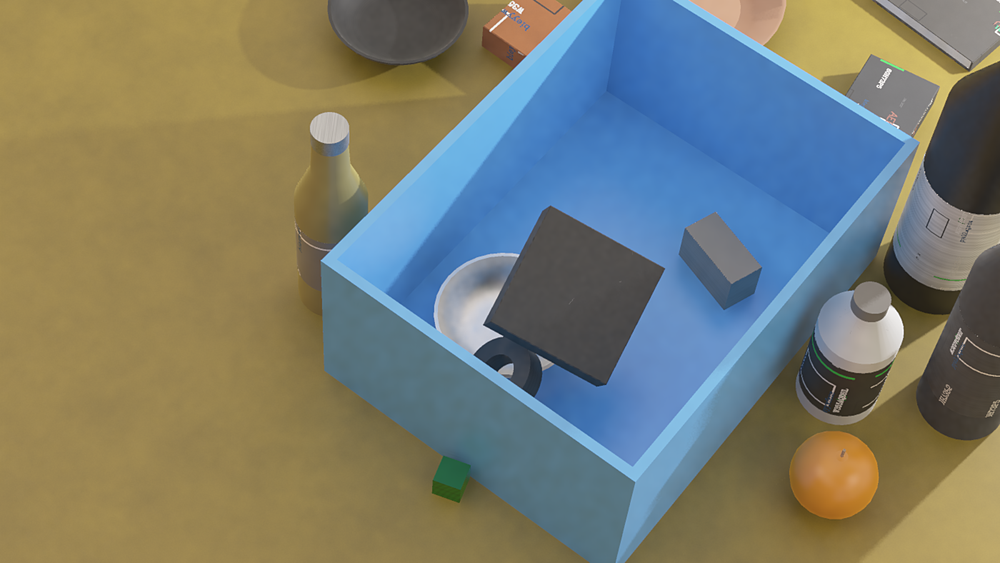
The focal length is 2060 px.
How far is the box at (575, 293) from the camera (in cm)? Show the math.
Real size ≈ 11.0 cm
Edge pixels: (543, 357), (606, 236)
Size in the image = √((606 − 543)² + (357 − 236)²) = 136 px
Distance from the camera = focal length × real size ÷ size in the image = 2060 × 11.0 ÷ 136 = 166.6 cm
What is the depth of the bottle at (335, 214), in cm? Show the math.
Real size ≈ 5.8 cm
Edge pixels: (294, 214), (366, 214)
Size in the image = 366 − 294 = 72 px
Distance from the camera = focal length × real size ÷ size in the image = 2060 × 5.8 ÷ 72 = 165.9 cm
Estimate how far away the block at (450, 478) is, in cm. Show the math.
Real size ≈ 3.2 cm
Edge pixels: (444, 497), (457, 460)
Size in the image = √((457 − 444)² + (497 − 460)²) = 39 px
Distance from the camera = focal length × real size ÷ size in the image = 2060 × 3.2 ÷ 39 = 169.0 cm
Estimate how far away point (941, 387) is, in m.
1.69
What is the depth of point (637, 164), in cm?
185.8
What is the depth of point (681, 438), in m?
1.55
